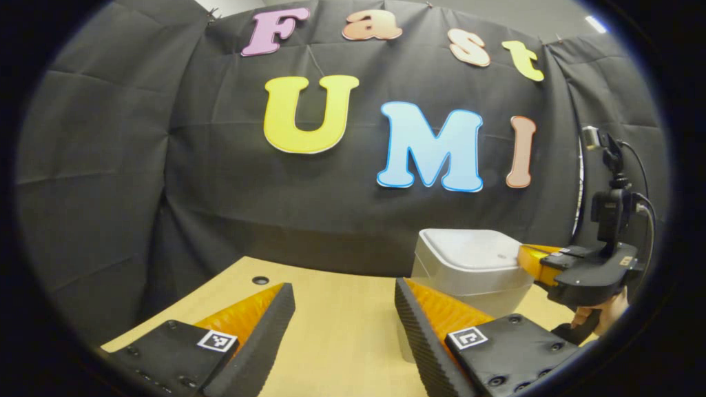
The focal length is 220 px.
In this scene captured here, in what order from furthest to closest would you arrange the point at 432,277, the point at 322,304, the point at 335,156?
1. the point at 335,156
2. the point at 322,304
3. the point at 432,277

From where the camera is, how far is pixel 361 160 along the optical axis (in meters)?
0.74

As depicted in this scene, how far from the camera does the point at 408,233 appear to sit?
768 millimetres

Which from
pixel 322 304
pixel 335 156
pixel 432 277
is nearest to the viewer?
pixel 432 277

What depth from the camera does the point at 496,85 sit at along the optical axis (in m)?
0.64

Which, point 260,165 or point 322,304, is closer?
point 322,304

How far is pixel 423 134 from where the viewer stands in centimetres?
69.5

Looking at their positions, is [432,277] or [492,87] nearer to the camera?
[432,277]

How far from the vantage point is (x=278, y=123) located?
0.72 meters

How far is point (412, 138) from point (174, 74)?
1144mm

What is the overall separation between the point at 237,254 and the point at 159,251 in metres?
0.49

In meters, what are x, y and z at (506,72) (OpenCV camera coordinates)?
(0.666, -0.586, 0.610)

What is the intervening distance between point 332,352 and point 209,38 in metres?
1.54

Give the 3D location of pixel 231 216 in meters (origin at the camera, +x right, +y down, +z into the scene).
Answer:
(-0.484, 0.086, 0.784)

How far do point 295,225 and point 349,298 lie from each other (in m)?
0.35

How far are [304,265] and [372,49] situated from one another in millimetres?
995

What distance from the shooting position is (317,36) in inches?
26.58

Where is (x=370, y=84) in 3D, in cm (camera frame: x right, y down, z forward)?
(7.1, -46.8, 70.2)

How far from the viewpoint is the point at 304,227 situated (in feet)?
2.55

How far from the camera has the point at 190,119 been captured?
0.73 meters

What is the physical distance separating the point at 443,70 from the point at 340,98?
0.43m

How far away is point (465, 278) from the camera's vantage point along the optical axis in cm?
26.7
